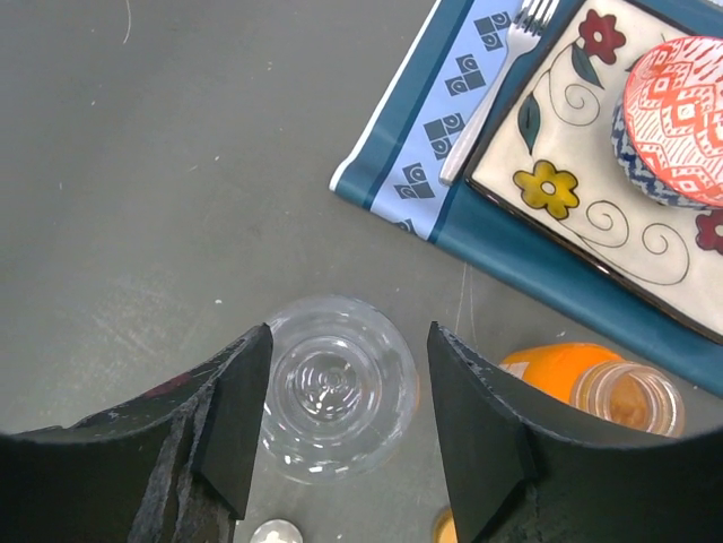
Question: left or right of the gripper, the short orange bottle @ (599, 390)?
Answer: It's right for the short orange bottle @ (599, 390).

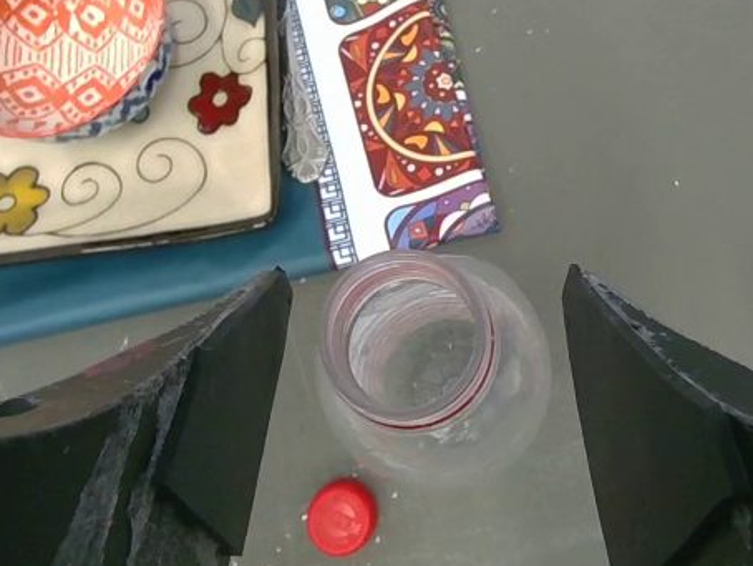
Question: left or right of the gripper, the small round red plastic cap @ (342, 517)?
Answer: It's left for the small round red plastic cap @ (342, 517).

